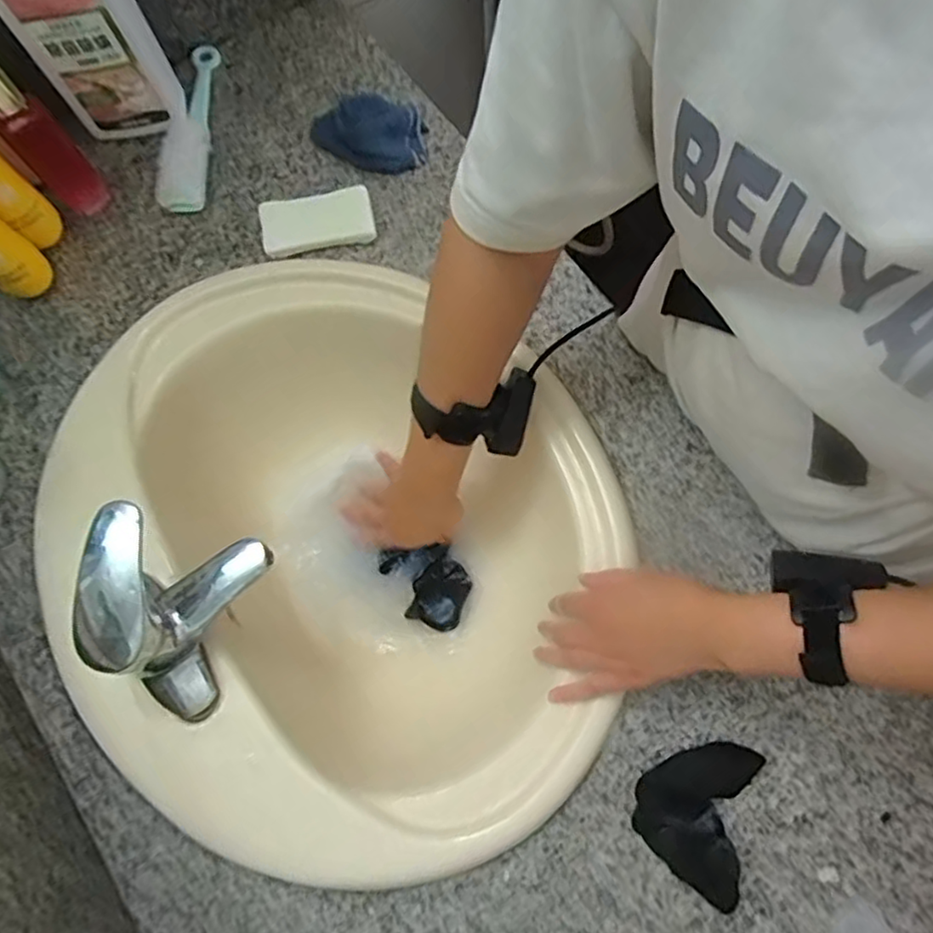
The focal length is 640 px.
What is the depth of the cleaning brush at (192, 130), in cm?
65.1
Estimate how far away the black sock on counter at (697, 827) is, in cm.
47.5
